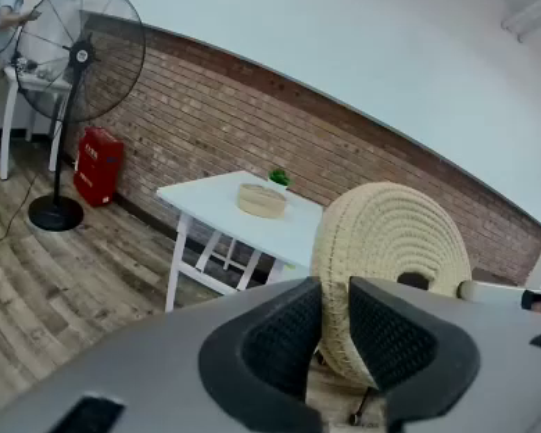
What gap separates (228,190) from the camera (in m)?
1.007

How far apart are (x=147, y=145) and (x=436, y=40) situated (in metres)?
2.280

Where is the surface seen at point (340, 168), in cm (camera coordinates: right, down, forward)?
(46.4, -31.7, 132.6)

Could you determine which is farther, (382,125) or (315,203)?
(315,203)

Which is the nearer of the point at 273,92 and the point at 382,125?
the point at 382,125

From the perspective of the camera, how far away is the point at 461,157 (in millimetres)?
998

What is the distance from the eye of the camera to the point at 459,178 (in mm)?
1148

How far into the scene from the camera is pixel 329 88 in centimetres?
107.2

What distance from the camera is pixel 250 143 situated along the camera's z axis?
1402mm

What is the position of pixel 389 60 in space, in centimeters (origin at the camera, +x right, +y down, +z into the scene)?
(69.7, -97.1, 92.4)

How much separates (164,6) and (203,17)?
0.417 metres

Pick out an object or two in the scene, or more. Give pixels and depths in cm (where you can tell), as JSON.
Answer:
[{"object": "lid", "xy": [391, 232]}, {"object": "small woven basket", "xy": [262, 200], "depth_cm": 84.8}, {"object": "white table", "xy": [205, 193], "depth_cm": 87.8}]

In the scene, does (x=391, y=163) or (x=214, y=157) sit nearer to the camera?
(x=391, y=163)

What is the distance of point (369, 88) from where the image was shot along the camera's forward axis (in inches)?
39.91

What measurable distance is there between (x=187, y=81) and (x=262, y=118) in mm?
659

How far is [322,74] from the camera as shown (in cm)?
105.4

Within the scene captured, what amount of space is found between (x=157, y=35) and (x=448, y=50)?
225.7 cm

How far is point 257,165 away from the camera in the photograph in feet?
4.712
